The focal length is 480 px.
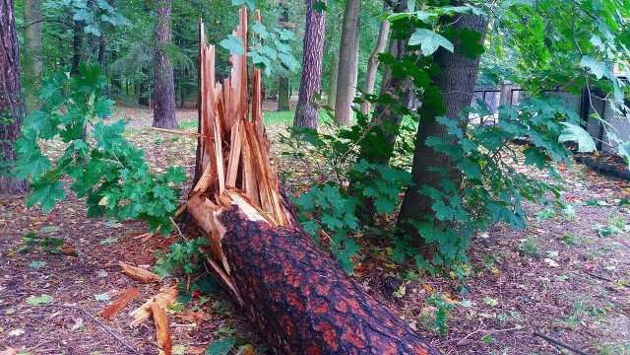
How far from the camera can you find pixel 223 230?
11.0 ft

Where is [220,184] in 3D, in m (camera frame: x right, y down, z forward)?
(-0.74, 0.06, 3.76)

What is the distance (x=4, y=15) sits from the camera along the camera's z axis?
15.6ft

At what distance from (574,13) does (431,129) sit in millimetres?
1509

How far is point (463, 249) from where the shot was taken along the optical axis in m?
4.16

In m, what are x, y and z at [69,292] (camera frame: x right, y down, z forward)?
(-1.67, 0.78, 3.26)

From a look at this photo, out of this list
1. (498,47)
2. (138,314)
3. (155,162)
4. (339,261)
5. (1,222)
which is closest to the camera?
(138,314)

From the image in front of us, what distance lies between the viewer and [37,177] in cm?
313

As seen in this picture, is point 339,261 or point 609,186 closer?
point 339,261

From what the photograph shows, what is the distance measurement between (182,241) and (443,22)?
9.32 feet

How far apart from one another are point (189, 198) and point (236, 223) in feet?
3.53

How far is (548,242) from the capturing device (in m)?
4.98

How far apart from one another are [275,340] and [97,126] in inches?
71.5

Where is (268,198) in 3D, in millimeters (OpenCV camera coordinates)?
(-351, 159, 3596)

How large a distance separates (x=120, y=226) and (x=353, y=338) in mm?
3136

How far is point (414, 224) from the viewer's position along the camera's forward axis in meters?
4.00

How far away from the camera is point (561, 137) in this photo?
2207 mm

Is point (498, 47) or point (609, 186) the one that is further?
point (609, 186)

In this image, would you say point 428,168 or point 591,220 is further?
point 591,220

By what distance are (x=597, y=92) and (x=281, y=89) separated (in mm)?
19015

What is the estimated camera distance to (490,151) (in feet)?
11.7

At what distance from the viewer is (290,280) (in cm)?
268

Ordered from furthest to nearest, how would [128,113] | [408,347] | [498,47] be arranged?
[128,113], [498,47], [408,347]
